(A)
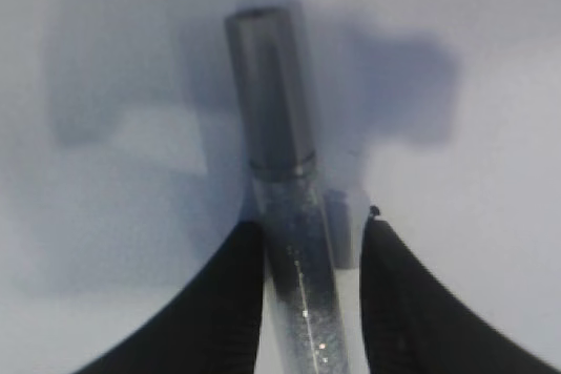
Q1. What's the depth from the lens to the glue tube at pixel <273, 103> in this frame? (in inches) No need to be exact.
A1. 4 inches

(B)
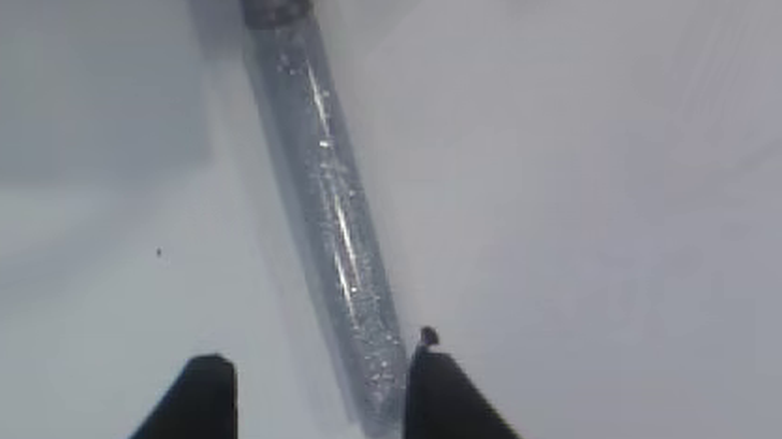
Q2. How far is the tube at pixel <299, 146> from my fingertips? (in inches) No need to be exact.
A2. 3 inches

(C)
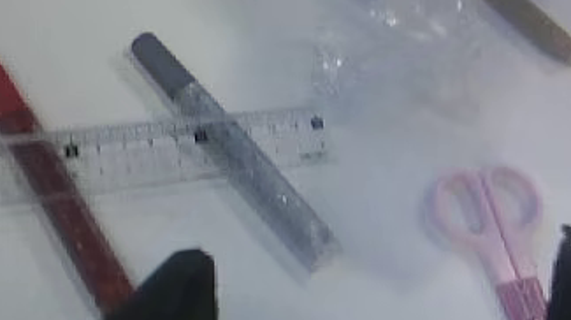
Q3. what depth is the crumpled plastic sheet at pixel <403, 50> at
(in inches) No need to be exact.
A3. 17 inches

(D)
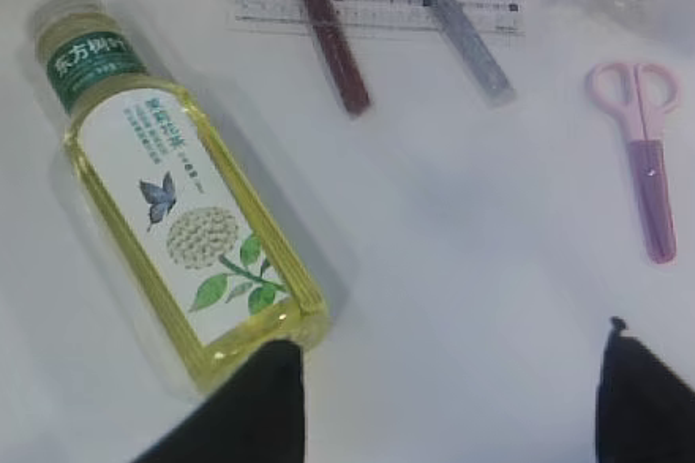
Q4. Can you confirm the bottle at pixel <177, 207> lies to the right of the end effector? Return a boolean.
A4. false

